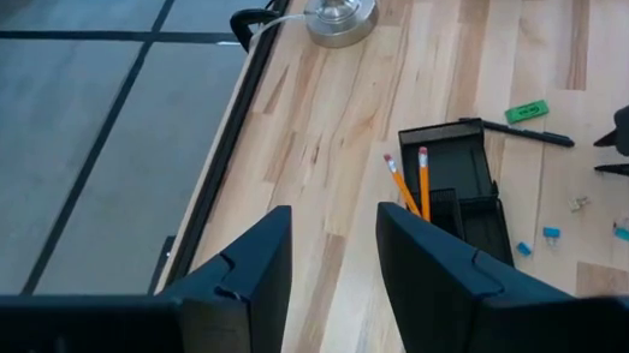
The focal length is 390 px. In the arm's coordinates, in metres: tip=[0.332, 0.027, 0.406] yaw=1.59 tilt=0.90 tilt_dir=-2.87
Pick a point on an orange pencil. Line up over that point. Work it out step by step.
Orange pencil: at (425, 172)
Going straight down, the gripper lands at: (415, 338)
Error right in the picture ≈ 0.037 m
Error up in the picture ≈ 0.145 m
Picture right, in the arm's axes = (cos(yaw), sin(yaw)) = (cos(1.59), sin(1.59)) = (-0.019, 1.000)
Picture up, in the arm's axes = (-sin(yaw), cos(yaw)) = (-1.000, -0.019)
Move = error right × picture right + error up × picture up = 0.037 × (-0.019, 1.000) + 0.145 × (-1.000, -0.019) = (-0.146, 0.034) m
New position = tip + move = (0.332, 0.027) + (-0.146, 0.034) = (0.186, 0.061) m
Length of the move = √((-0.146)² + 0.034²) = 0.150 m
Lined up before the move (within 0.02 m)? 0.150 ≥ 0.02, so no
